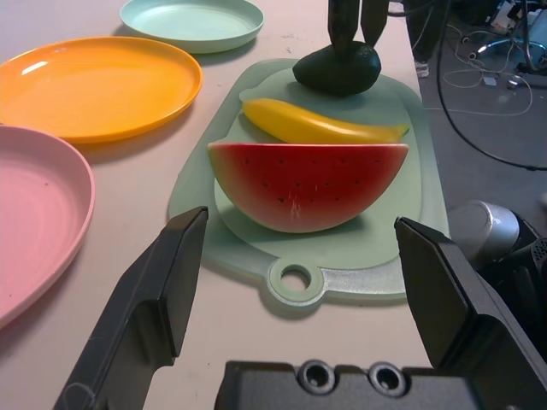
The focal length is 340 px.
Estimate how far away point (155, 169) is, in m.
0.270
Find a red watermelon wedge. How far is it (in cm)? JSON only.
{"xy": [299, 188], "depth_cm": 20.6}
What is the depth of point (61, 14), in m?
0.478
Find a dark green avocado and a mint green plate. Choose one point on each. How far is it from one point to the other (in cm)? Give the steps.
Dark green avocado: pixel (333, 74), depth ≈ 34.8 cm
Mint green plate: pixel (198, 26), depth ≈ 48.3 cm
Difference in the image plane ≈ 21.1 cm
Depth difference = 48.3 - 34.8 = 13.5 cm
Straight-line distance = √(difference in the image plane² + depth difference²) = √(21.1² + 13.5²) = 25.0 cm
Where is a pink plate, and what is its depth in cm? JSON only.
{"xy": [46, 177], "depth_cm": 24.8}
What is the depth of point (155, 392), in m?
0.160
